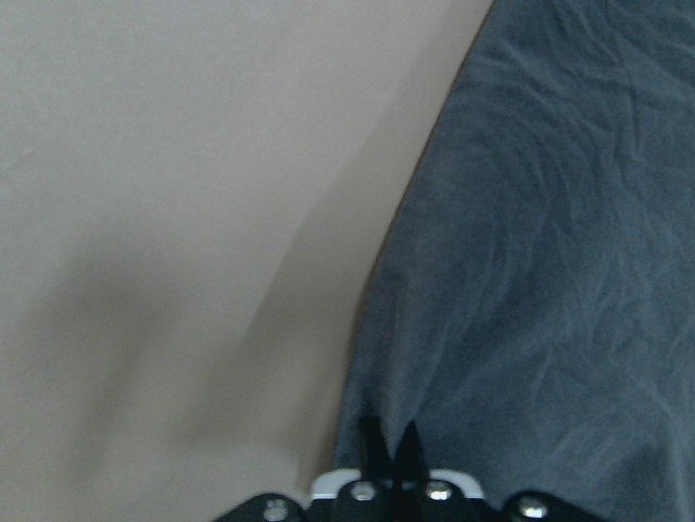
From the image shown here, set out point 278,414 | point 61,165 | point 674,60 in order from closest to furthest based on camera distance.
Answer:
point 61,165 → point 278,414 → point 674,60

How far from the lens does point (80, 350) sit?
158 millimetres

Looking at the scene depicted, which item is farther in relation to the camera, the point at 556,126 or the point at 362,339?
the point at 556,126

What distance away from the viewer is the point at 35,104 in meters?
0.153

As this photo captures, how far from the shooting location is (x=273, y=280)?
189 mm

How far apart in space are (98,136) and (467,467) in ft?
0.608

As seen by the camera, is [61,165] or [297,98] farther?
[297,98]

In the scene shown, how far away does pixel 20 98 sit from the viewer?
0.151 m

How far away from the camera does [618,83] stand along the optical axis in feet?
0.841

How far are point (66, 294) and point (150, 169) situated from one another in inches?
1.88

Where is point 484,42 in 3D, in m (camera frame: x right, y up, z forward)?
(0.062, 0.100, 0.228)

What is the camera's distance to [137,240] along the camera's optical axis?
0.544ft

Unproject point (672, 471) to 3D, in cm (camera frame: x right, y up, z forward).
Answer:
(16.0, -10.2, 24.8)

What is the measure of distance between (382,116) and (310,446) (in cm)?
13.8

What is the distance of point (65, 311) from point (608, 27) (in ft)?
0.902

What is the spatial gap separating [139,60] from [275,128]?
0.051 metres

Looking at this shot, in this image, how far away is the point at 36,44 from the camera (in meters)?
0.153

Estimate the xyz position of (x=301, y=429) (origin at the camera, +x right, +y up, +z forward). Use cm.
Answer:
(-1.8, -6.4, 19.5)

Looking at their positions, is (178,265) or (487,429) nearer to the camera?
(178,265)

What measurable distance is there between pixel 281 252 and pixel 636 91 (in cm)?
20.6

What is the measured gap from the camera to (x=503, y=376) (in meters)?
0.221

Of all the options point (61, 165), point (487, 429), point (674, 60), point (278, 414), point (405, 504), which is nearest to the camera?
point (405, 504)

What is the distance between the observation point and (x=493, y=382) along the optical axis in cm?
21.9
